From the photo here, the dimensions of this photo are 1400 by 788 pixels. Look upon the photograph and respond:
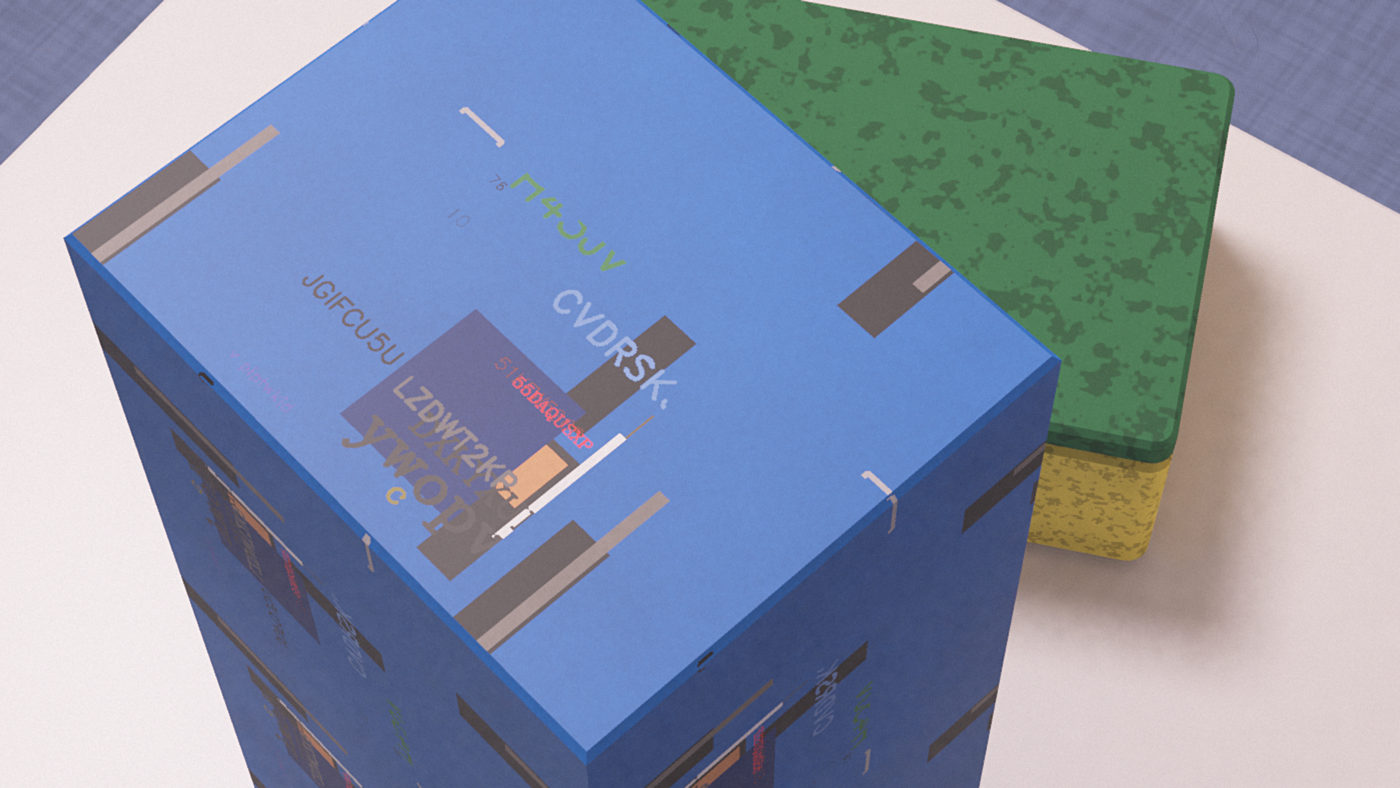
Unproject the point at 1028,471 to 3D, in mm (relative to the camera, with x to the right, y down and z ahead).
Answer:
(36, 8, 322)

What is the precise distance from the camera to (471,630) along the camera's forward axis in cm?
28.8

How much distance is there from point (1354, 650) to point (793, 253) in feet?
0.643

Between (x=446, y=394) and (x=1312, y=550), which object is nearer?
(x=446, y=394)

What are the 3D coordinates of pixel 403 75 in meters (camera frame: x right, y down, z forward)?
(-0.032, -0.035, 0.322)

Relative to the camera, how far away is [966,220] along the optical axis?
467 millimetres

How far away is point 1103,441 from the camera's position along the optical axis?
0.448 meters

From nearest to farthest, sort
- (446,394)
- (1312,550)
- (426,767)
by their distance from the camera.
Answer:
(446,394) < (426,767) < (1312,550)

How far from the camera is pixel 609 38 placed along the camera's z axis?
12.79 inches

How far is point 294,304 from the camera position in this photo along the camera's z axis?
307 millimetres

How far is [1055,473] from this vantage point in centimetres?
46.0

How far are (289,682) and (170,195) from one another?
0.079 meters

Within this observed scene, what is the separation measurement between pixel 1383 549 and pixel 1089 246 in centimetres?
7.2

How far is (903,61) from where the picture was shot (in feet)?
1.586

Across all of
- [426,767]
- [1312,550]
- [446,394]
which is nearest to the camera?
[446,394]

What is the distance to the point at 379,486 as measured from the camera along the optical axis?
29.6cm

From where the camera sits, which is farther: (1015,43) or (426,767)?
(1015,43)

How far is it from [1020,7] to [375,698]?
1.345 meters

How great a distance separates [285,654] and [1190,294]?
0.169 m

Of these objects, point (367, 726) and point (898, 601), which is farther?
point (367, 726)

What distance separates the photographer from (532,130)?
319 millimetres

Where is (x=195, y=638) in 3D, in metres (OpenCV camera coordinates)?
(-0.081, 0.039, 0.475)

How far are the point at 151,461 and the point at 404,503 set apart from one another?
6.5cm
